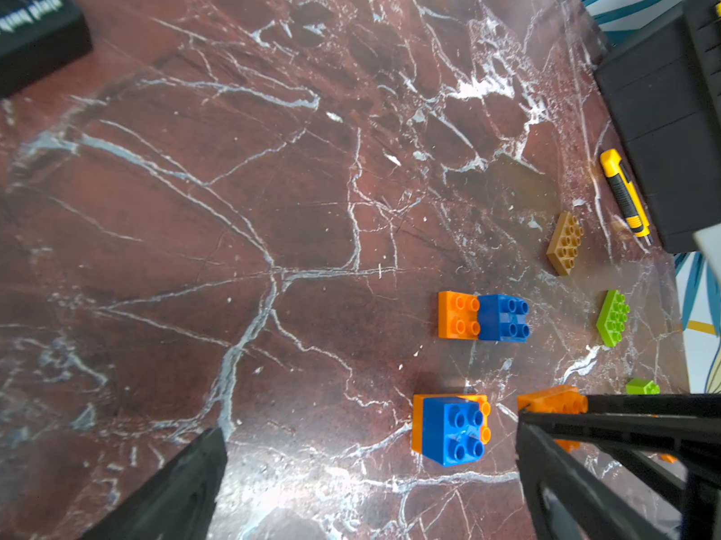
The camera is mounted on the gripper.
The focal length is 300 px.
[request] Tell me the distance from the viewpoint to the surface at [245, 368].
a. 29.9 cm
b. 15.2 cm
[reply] b. 15.2 cm
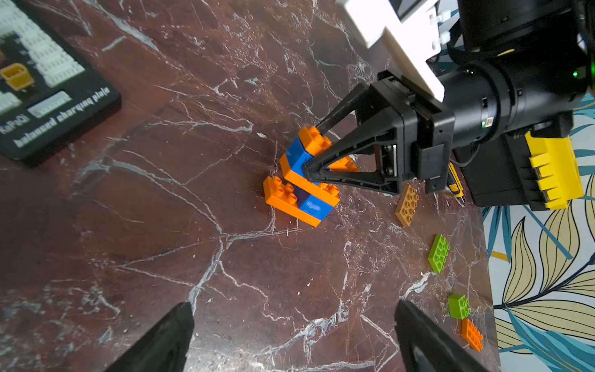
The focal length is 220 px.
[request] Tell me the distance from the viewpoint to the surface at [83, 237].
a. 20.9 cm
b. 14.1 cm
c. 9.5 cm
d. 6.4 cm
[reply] b. 14.1 cm
